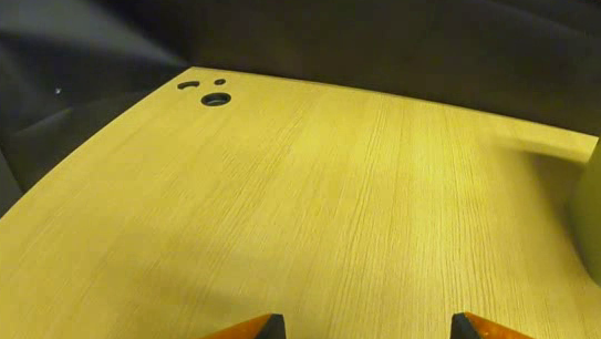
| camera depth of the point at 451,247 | 355 millimetres. |
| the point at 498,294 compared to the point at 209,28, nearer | The point at 498,294. |
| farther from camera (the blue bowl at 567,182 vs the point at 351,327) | Not in frame. |
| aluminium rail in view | No. |
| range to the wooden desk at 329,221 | 392 millimetres. |
